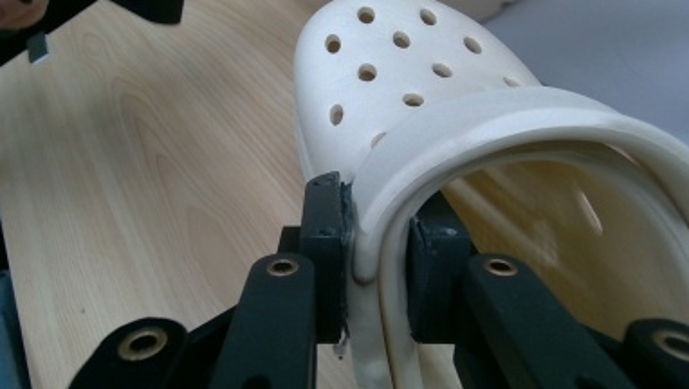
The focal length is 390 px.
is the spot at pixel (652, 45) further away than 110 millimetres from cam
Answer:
yes
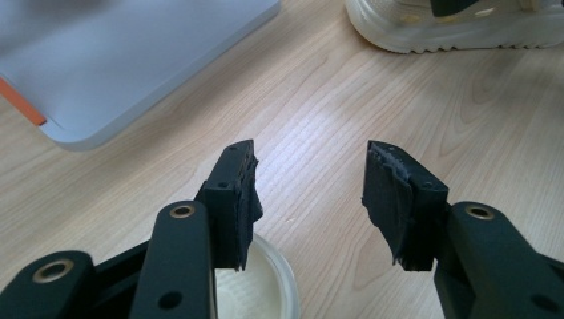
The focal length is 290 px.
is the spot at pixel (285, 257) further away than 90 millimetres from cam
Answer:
yes
